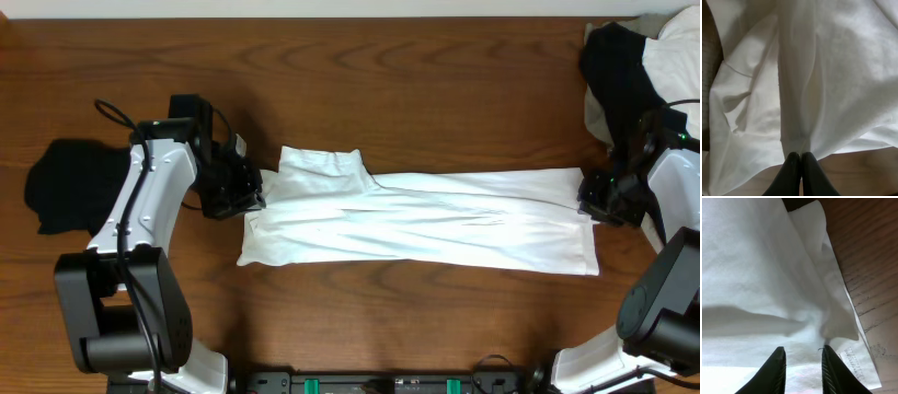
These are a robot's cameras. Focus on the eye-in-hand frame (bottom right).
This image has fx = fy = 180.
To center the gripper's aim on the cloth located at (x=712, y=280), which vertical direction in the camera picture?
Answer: The answer is up.
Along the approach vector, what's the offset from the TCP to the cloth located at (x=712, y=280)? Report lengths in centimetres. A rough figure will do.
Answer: 6 cm forward.
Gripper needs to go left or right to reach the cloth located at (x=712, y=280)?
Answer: My answer: left.
